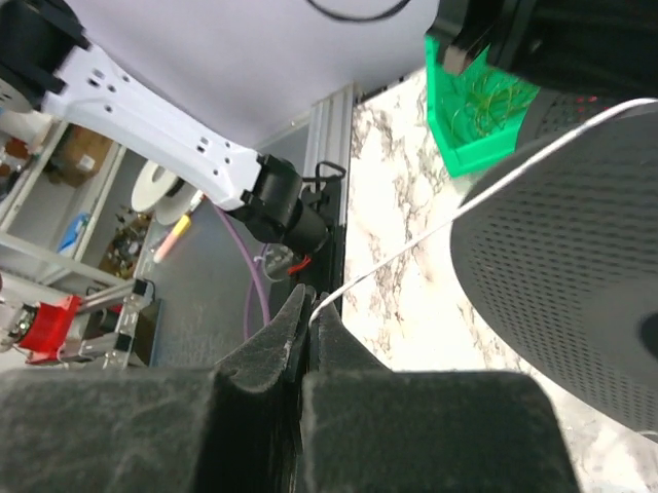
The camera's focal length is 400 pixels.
Taking depth into account, pixel (153, 200) and the perforated flange located at (565, 298) are 84.4 cm apart.
Pixel (292, 79) has a depth from the camera of 68.8 cm.
Comparing pixel (568, 468) and pixel (563, 245), the smaller distance from the camera belongs to pixel (568, 468).
